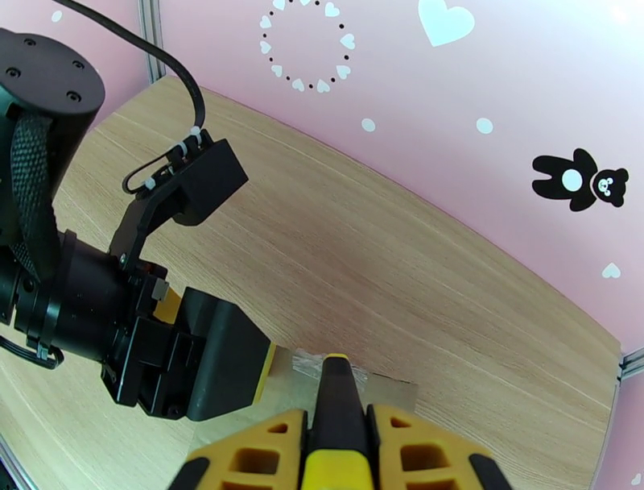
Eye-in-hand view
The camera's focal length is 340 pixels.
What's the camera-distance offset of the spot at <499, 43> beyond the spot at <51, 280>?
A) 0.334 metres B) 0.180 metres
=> B) 0.180 metres
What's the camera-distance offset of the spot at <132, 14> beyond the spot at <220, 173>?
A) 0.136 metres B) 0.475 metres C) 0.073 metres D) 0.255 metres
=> D) 0.255 metres
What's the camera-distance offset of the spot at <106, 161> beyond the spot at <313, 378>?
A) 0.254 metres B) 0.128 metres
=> A) 0.254 metres
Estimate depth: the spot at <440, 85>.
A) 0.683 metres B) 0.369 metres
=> B) 0.369 metres
